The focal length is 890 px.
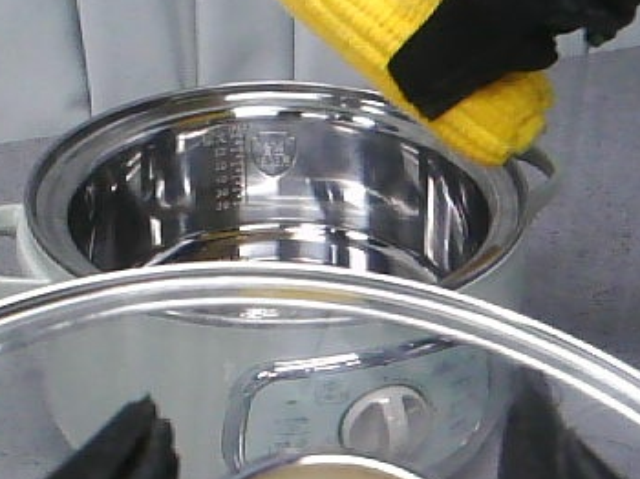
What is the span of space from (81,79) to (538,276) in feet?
1.354

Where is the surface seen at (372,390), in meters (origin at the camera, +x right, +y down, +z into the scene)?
(0.019, 0.054, 0.320)

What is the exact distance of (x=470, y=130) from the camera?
0.382 metres

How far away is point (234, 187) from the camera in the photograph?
0.538 meters

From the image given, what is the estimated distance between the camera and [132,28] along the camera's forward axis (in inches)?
29.69

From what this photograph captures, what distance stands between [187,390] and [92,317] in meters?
0.146

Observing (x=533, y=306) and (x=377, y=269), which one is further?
(x=533, y=306)

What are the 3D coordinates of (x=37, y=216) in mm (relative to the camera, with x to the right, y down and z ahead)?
(-121, -10, 394)

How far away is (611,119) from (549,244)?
254 millimetres

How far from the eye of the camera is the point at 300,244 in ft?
1.786

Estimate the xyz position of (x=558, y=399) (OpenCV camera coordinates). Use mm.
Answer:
(48, 32, 177)

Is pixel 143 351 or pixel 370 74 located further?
pixel 370 74

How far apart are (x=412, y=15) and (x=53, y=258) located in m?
0.182

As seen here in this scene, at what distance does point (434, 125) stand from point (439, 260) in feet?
0.392

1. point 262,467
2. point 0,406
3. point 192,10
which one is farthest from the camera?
point 192,10

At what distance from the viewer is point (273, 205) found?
0.546 metres

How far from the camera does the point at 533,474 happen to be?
0.101 m

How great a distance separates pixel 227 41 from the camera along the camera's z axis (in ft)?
2.640

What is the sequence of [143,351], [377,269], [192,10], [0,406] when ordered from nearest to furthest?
[143,351]
[0,406]
[377,269]
[192,10]

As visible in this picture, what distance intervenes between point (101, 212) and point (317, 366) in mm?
186

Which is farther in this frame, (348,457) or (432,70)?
(432,70)

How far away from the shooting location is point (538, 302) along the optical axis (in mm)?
580

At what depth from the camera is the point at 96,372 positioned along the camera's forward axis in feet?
1.172
